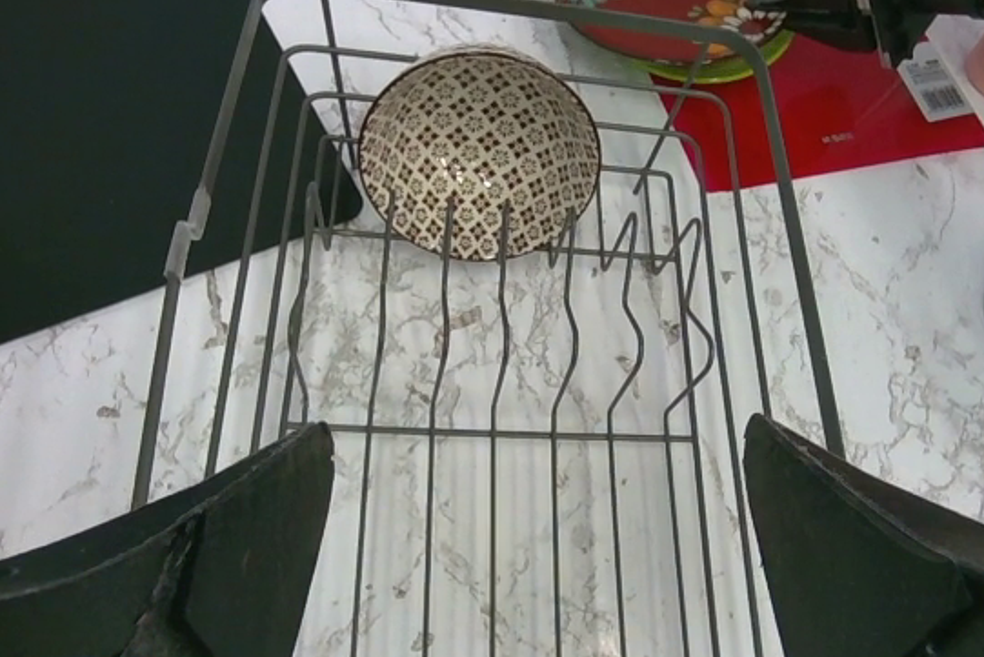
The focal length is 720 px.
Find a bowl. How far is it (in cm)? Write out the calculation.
Position in the image: (475, 135)
Edge pixels: (397, 79), (560, 231)
Apparent size = √((560 − 397)² + (231 − 79)²) = 223 px
Physical size ≈ 11.1 cm
Distance = focal length × physical size ÷ apparent size = 720 × 11.1 ÷ 223 = 35.8 cm
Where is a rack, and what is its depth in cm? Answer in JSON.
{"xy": [537, 612], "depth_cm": 34.7}
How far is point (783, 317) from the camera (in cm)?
43.9
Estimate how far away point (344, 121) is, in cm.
43.5
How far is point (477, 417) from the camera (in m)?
0.379
